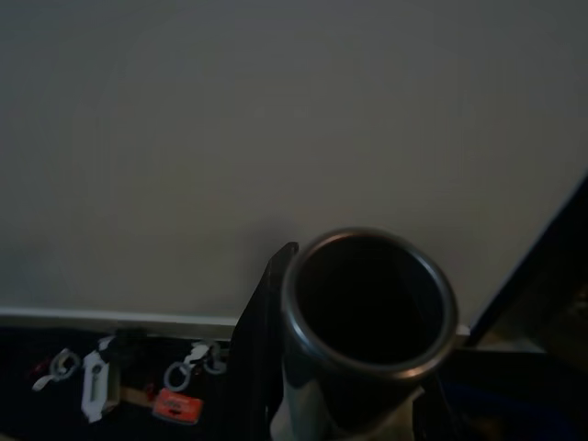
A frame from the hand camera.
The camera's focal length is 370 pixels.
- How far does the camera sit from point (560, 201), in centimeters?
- approximately 37.6cm
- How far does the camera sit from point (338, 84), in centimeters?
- approximately 29.3cm
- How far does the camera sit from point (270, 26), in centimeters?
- approximately 26.1cm
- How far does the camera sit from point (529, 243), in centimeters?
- approximately 43.3cm
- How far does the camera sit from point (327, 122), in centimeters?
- approximately 32.2cm
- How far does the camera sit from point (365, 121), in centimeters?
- approximately 31.8cm
